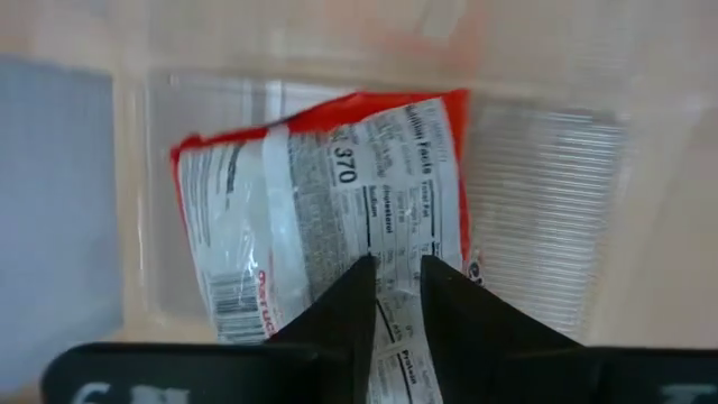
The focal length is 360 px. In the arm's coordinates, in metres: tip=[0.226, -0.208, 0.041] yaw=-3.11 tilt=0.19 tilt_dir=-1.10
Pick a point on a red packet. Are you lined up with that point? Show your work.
Red packet: pixel (325, 213)
Going straight down, the gripper lands at: (395, 264)
Error right in the picture ~ -0.022 m
Error up in the picture ~ 0.016 m
Picture right, in the arm's axes = (cos(yaw), sin(yaw)) = (cos(-3.11), sin(-3.11)) = (-1.000, -0.032)
Picture up, in the arm's axes = (-sin(yaw), cos(yaw)) = (0.032, -1.000)
Move = error right * picture right + error up * picture up = -0.022 * (-1.000, -0.032) + 0.016 * (0.032, -1.000) = (0.023, -0.015) m
New position = tip + move = (0.226, -0.208) + (0.023, -0.015) = (0.249, -0.223) m
Distance to move = sqrt(0.023**2 + (-0.015)**2) = 0.027 m
Lined up (within 0.02 m)? 0.027 >= 0.02, so no
